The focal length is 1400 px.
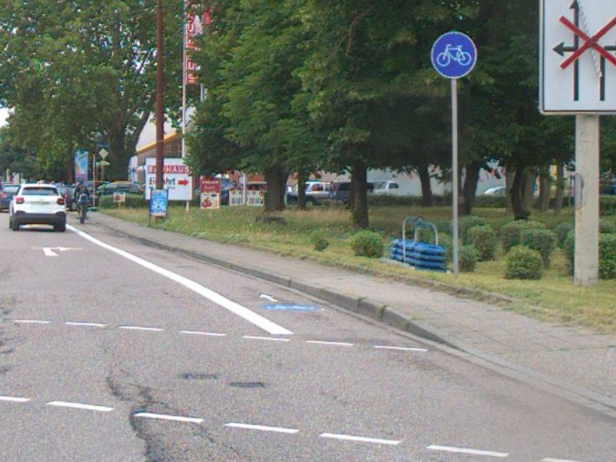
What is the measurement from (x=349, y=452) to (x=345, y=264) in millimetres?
14175

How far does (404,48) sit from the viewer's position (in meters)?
39.4

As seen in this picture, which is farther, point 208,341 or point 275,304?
point 275,304

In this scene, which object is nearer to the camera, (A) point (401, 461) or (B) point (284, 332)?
(A) point (401, 461)

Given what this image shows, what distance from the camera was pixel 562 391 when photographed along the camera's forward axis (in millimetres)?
10738

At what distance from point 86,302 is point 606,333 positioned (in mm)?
6016

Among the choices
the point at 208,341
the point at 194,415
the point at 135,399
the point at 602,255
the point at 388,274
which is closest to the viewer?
the point at 194,415

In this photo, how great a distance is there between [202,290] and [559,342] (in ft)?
21.3

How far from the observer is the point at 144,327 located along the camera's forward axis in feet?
45.5

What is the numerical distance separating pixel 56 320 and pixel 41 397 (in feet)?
16.6

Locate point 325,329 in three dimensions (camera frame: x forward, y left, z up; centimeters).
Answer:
(1433, -17, -94)

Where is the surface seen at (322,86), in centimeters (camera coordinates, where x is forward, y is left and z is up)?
(3799, -38, 374)

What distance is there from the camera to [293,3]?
136 feet

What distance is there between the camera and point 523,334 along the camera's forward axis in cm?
1397

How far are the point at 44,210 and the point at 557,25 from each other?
2886 cm

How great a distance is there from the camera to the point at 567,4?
18.7 metres

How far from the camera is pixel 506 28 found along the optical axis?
42717 mm

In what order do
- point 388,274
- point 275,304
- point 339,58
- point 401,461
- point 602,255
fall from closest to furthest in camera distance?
1. point 401,461
2. point 275,304
3. point 388,274
4. point 602,255
5. point 339,58

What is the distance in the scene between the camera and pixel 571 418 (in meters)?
9.46

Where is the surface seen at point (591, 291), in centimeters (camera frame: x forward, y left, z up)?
(1606, -312, -64)

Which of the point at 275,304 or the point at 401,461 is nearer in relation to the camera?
the point at 401,461

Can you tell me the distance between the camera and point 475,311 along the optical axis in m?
15.4

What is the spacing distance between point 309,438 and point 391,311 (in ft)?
26.5
